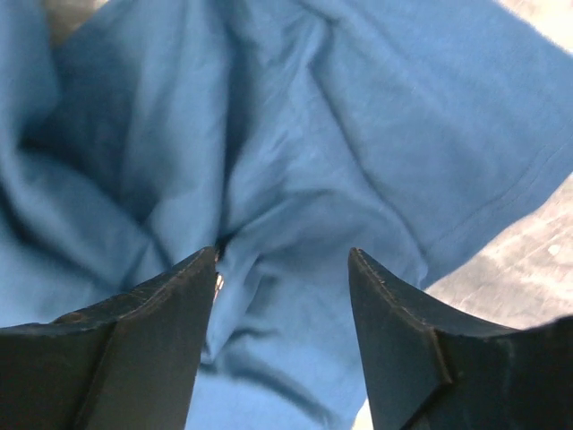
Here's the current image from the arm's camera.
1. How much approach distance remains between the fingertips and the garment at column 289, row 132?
5.3 centimetres
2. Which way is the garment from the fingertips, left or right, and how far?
0.3 centimetres right
